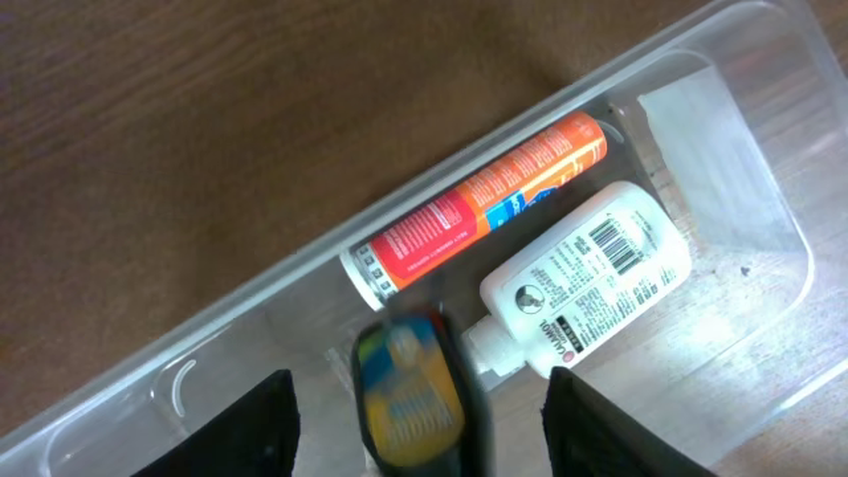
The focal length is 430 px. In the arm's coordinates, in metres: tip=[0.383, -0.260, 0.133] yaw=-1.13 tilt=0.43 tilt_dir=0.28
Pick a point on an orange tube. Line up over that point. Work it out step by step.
Orange tube: at (484, 200)
Where the gripper would land: (404, 292)
Error right in the picture ~ 0.036 m
Error up in the picture ~ 0.048 m
Picture right, in the arm's axes = (cos(yaw), sin(yaw)) = (cos(-1.13), sin(-1.13)) = (0.427, -0.904)
Picture up, in the arm's axes = (-sin(yaw), cos(yaw)) = (0.904, 0.427)
Move = error right * picture right + error up * picture up = 0.036 * (0.427, -0.904) + 0.048 * (0.904, 0.427) = (0.059, -0.012) m
Goal = tip + move = (0.383, -0.260) + (0.059, -0.012) = (0.442, -0.272) m
Distance to move = sqrt(0.059**2 + (-0.012)**2) = 0.060 m
Lined up to begin with (within 0.02 m)? 0.060 >= 0.02, so no
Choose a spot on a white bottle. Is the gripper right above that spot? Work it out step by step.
White bottle: at (590, 278)
Where the gripper would land: (404, 292)
Error right in the picture ~ 0.087 m
Error up in the picture ~ 0.012 m
Picture right, in the arm's axes = (cos(yaw), sin(yaw)) = (cos(-1.13), sin(-1.13)) = (0.427, -0.904)
Picture up, in the arm's axes = (-sin(yaw), cos(yaw)) = (0.904, 0.427)
Move = error right * picture right + error up * picture up = 0.087 * (0.427, -0.904) + 0.012 * (0.904, 0.427) = (0.048, -0.074) m
Goal = tip + move = (0.383, -0.260) + (0.048, -0.074) = (0.431, -0.334) m
Distance to move = sqrt(0.048**2 + (-0.074)**2) = 0.088 m
Lined up (within 0.02 m)? 0.088 >= 0.02, so no
